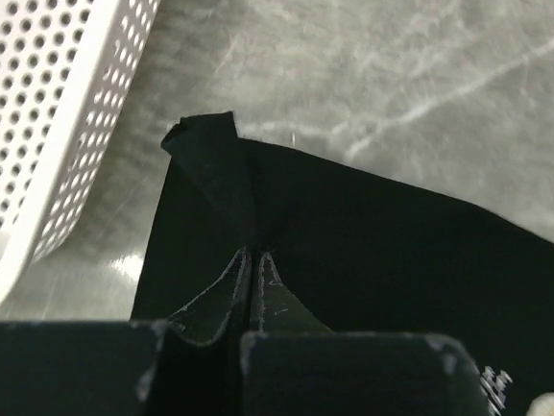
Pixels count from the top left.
depth reading for pixel [331, 57] (metres)	0.224
pixel [293, 31] camera depth (metres)	0.223
lens-to-pixel [521, 159] distance (metres)	0.225
camera depth of pixel [476, 73] (metres)	0.222
measured distance pixel [146, 264] to pixel [293, 31] (metres)	0.169
camera depth of pixel [371, 67] (metres)	0.224
pixel [166, 32] depth estimate (metres)	0.225
